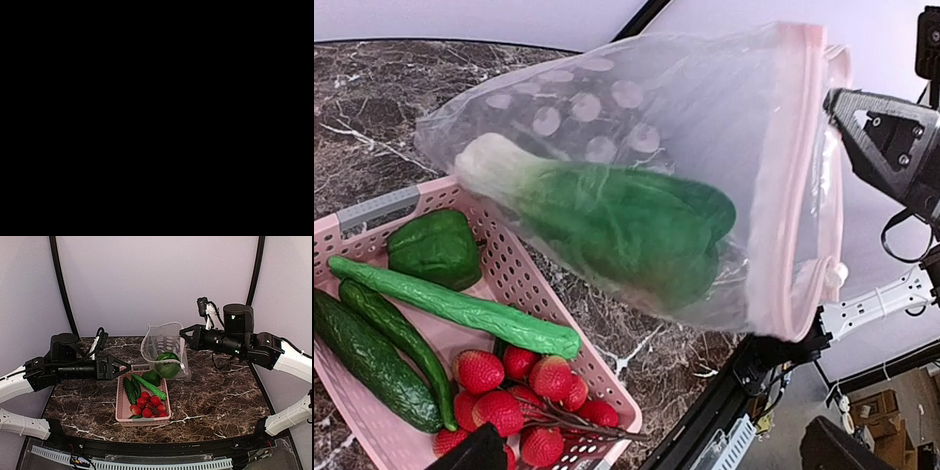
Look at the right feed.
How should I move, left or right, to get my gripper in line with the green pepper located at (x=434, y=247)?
left

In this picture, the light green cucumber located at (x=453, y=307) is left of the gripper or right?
left

